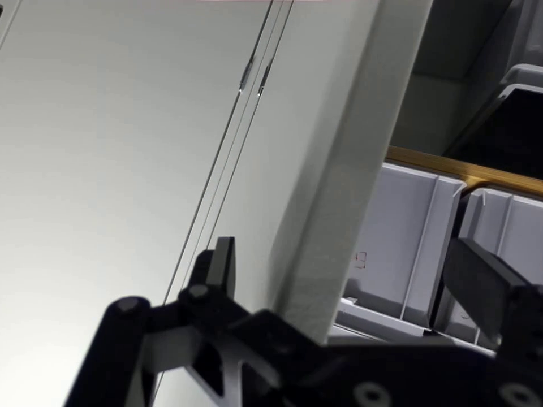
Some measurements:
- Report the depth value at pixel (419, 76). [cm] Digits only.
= 139.1
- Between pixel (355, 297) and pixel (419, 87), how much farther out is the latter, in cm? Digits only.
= 70.9
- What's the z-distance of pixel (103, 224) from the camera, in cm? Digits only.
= 77.9
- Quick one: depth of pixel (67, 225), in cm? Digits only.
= 79.3
